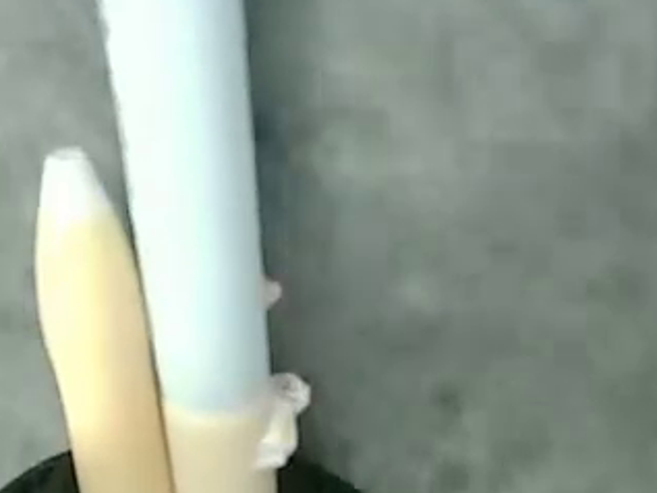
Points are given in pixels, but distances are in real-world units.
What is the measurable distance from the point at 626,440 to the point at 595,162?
38 mm

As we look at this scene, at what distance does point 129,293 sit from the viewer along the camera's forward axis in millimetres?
98

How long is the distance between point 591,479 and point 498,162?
0.151 ft

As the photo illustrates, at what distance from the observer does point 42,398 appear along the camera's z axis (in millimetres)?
121

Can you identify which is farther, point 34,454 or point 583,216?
point 34,454

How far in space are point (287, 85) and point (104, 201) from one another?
2.2 cm

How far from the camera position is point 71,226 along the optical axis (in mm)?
93

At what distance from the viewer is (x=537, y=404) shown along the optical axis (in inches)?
4.47

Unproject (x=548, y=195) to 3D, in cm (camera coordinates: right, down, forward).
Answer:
(2.2, -0.5, 9.9)

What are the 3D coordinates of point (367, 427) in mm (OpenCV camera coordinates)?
(5, 23, 118)

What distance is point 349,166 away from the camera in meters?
0.099

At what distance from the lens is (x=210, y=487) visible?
10.7 centimetres

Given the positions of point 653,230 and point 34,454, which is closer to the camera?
point 653,230

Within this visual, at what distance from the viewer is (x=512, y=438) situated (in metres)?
0.117

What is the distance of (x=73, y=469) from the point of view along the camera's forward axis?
0.113m

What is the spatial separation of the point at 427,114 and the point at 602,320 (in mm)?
31

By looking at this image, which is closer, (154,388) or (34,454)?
(154,388)
